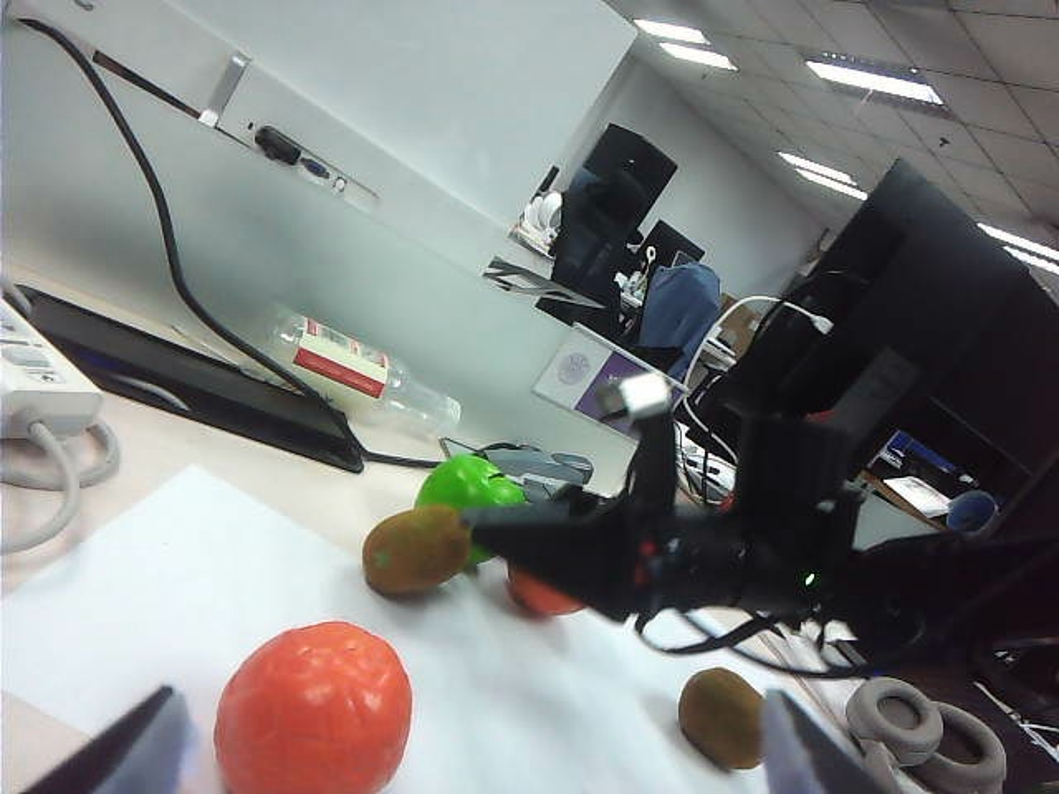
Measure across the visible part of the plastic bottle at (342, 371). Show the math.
Real size ≈ 19.4 cm
Endpoints: (272, 338), (455, 426)
Size in the image = √((455 − 272)² + (426 − 338)²) = 203 px
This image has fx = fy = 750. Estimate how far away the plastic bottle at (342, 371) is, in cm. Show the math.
Depth = focal length × real size ÷ size in the image = 750 × 19.4 ÷ 203 = 71.7 cm
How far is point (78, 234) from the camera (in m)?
0.59
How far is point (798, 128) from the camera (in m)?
6.35
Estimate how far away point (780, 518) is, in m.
0.42
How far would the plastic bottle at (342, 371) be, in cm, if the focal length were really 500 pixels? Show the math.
Depth = focal length × real size ÷ size in the image = 500 × 19.4 ÷ 203 = 47.8 cm
